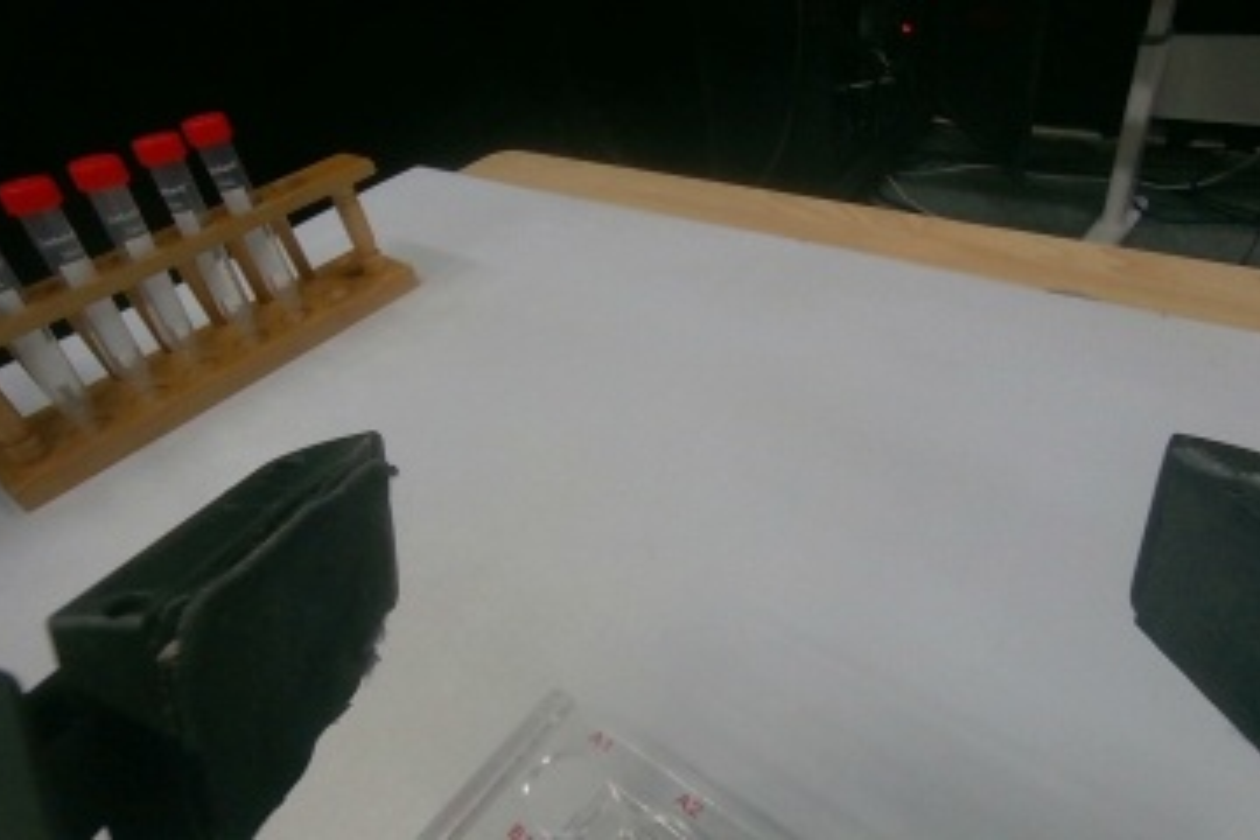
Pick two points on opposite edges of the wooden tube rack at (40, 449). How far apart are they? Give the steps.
Real span ≈ 8.4 cm
Edge pixels: (143, 256), (226, 398)
Apparent span = sqrt((226 - 143)^2 + (398 - 256)^2) = 164 px
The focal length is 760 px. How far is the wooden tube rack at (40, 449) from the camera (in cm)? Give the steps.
Distance = focal length * real span / apparent span = 760 * 8.4 / 164 = 38.9 cm
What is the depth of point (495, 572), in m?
0.300
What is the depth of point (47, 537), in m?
0.352
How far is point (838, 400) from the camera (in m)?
0.350
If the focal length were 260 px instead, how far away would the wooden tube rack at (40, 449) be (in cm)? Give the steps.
Distance = focal length * real span / apparent span = 260 * 8.4 / 164 = 13.3 cm
